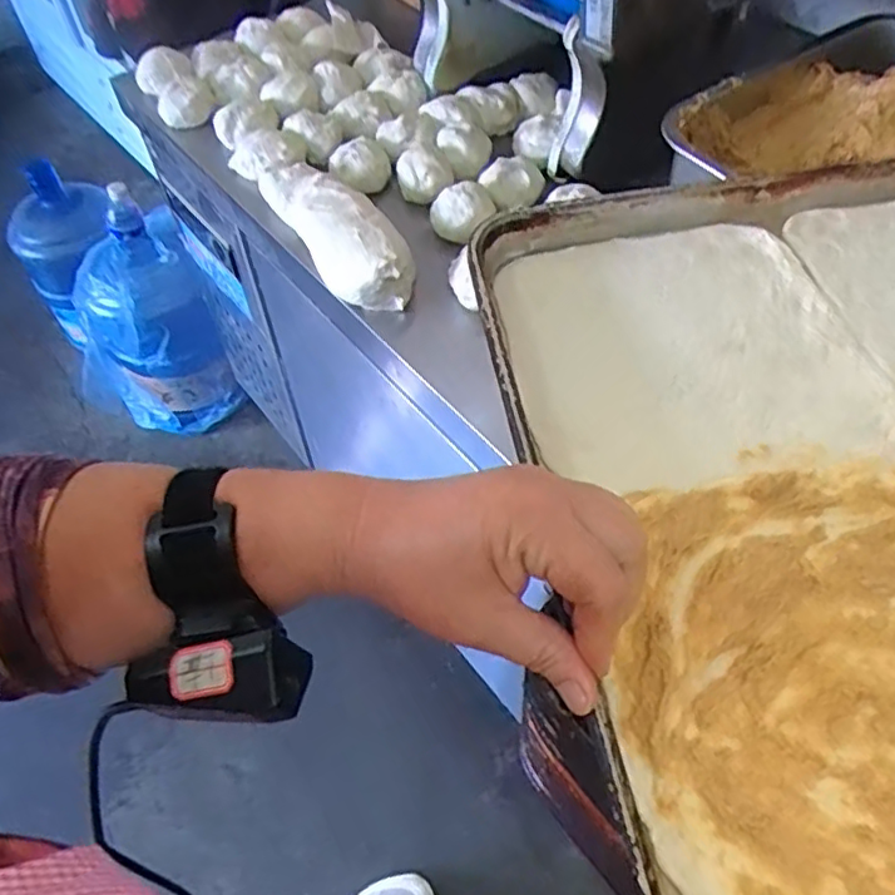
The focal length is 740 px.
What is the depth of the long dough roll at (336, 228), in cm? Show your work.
Edges: (295, 163), (401, 311)
Actual size ≈ 19.1 cm
Size in the image = √((401 − 295)² + (311 − 163)²) = 182 px
Distance from the camera = focal length × actual size / size in the image = 740 × 19.1 / 182 = 77.7 cm
